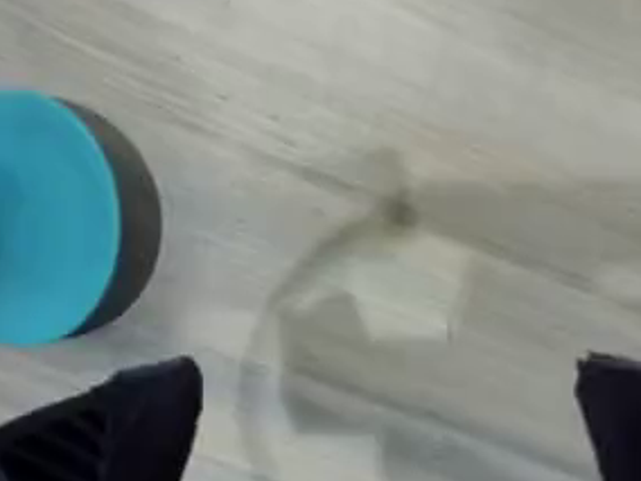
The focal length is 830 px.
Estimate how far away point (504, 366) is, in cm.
40.9
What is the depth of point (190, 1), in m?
0.383
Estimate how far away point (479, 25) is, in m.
0.386
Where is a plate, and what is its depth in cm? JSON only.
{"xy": [39, 213], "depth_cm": 38.7}
